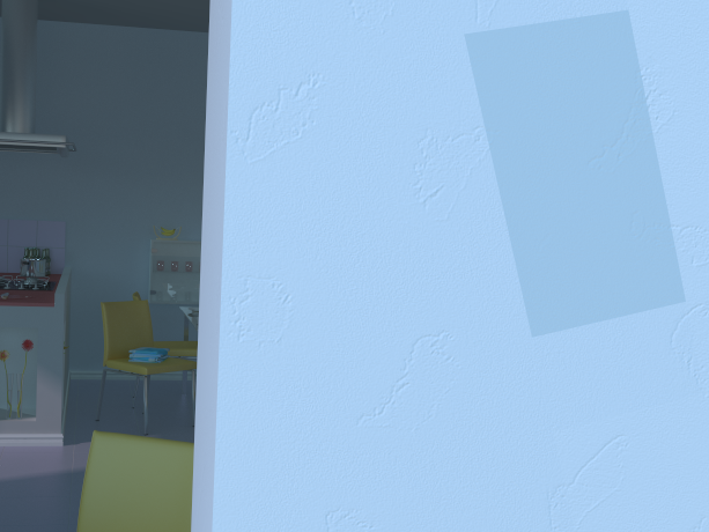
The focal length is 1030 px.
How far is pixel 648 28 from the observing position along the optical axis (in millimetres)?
1104

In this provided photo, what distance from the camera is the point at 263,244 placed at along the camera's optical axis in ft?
3.34

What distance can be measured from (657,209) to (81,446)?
4631 mm

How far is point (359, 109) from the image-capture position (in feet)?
3.38

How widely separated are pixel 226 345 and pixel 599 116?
0.46m

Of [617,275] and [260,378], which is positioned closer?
[260,378]

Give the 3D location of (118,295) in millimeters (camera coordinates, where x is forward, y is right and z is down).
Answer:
(7248, -1687, 211)

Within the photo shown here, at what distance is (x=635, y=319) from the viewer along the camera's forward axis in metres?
1.12

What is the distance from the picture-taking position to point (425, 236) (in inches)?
41.7

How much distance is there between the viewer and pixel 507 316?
3.57ft

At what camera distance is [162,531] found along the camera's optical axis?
2577mm

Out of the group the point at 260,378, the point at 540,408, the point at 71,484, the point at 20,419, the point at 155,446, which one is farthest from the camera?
the point at 20,419

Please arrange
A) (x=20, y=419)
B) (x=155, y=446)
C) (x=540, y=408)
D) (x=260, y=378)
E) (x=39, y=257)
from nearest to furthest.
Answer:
(x=260, y=378) < (x=540, y=408) < (x=155, y=446) < (x=20, y=419) < (x=39, y=257)

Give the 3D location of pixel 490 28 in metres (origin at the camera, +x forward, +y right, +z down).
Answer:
(1.06, 0.14, -0.24)

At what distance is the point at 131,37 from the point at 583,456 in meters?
6.55

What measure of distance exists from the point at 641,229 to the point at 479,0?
299 millimetres

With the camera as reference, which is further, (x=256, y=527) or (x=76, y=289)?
(x=76, y=289)

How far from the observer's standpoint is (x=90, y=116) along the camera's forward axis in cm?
712

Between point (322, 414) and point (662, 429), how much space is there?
383mm

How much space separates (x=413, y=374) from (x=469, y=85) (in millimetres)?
302

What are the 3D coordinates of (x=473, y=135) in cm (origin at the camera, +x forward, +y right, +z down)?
(106, 12, -13)

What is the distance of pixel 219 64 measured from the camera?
108 cm

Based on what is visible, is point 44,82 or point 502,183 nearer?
point 502,183
